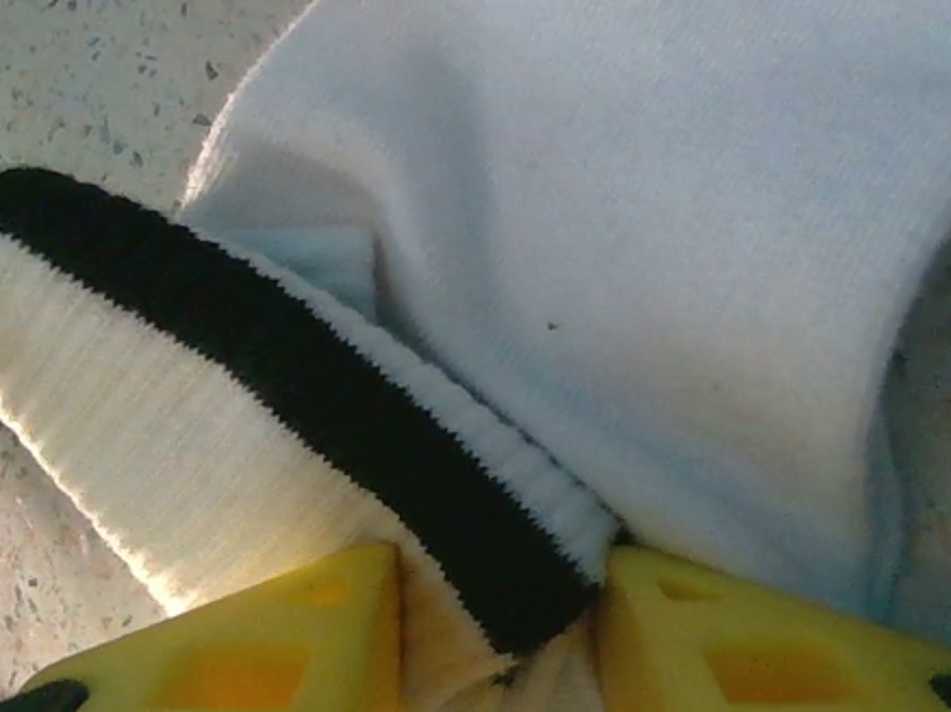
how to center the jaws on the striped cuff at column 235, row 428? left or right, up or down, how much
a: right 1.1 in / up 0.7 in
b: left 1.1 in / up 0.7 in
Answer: b
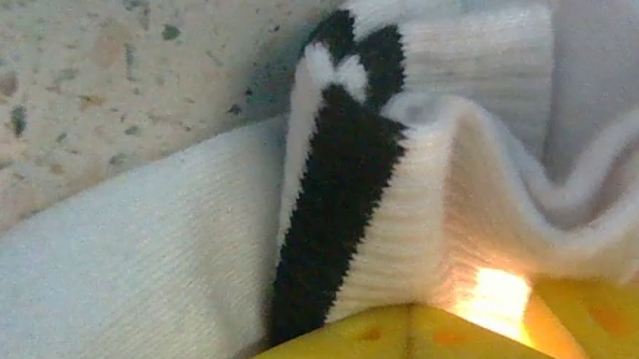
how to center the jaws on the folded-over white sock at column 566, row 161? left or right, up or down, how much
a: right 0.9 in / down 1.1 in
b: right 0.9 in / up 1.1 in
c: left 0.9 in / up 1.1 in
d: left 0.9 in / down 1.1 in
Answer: b
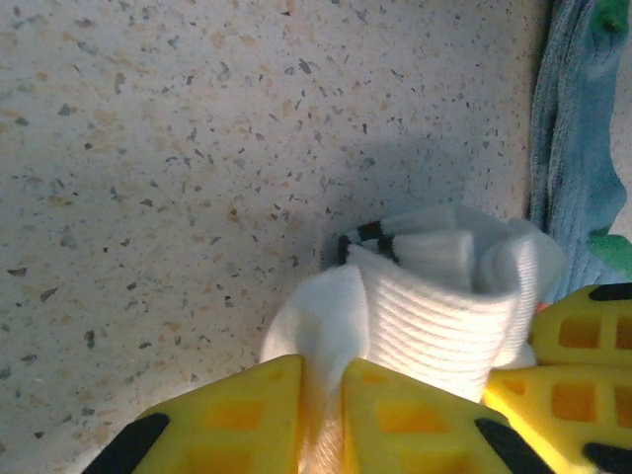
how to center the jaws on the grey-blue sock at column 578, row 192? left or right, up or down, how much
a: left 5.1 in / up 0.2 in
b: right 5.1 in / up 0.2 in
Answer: b
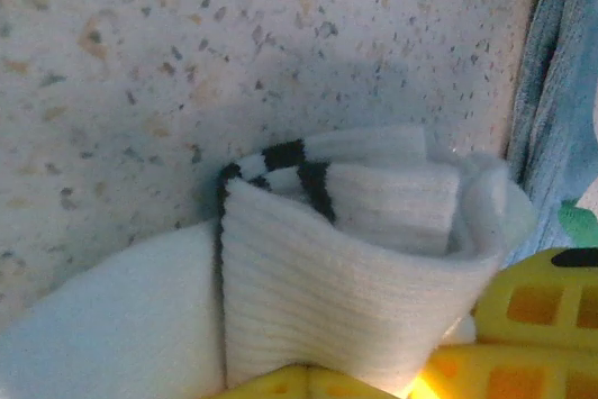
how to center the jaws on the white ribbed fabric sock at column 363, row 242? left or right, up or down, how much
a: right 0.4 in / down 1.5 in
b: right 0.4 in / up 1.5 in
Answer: b
